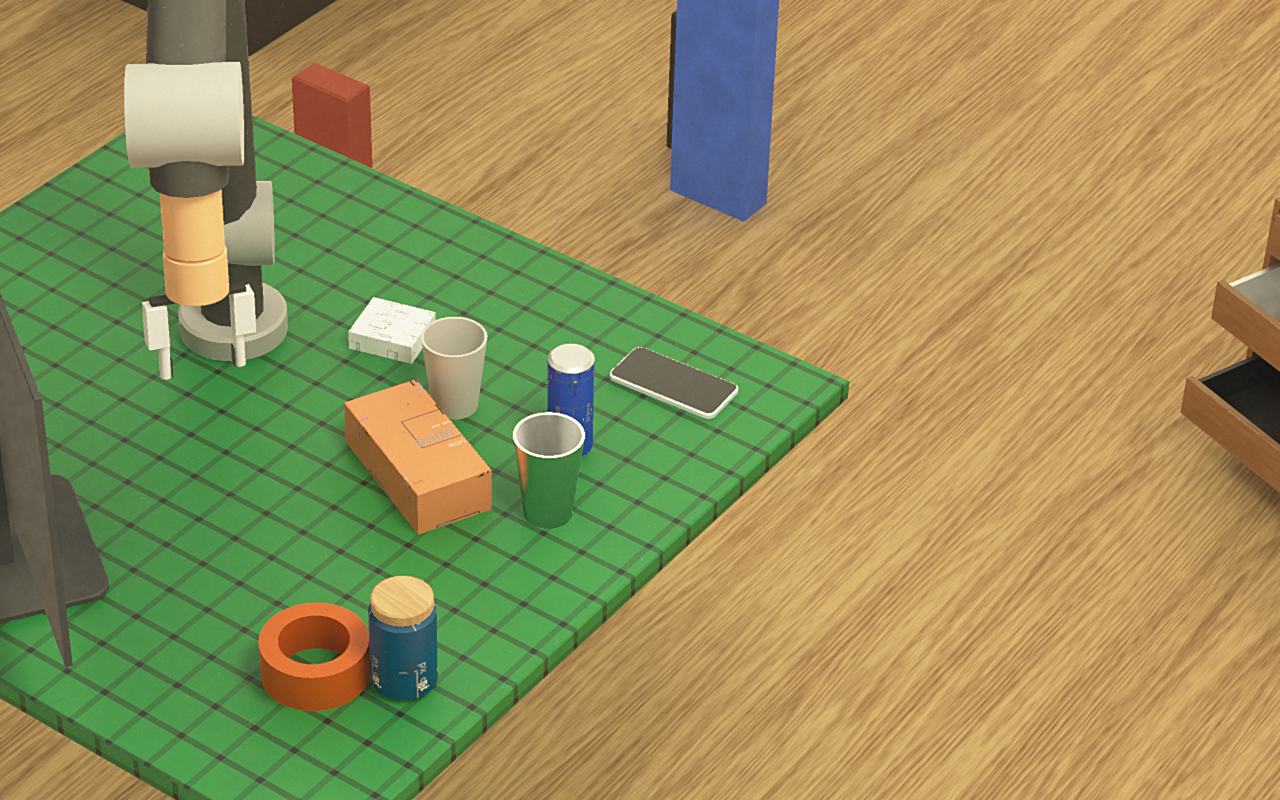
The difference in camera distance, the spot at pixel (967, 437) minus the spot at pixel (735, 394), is 133 cm.
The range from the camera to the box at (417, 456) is 357 cm.
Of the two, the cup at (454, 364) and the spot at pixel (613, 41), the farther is the spot at pixel (613, 41).
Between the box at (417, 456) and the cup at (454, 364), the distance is 14 cm.
